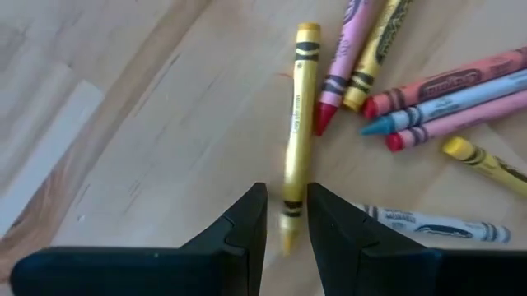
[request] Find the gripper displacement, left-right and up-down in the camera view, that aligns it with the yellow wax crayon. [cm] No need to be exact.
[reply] 0 cm right, then 3 cm up.
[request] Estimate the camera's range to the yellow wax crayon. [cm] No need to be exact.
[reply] 10 cm.
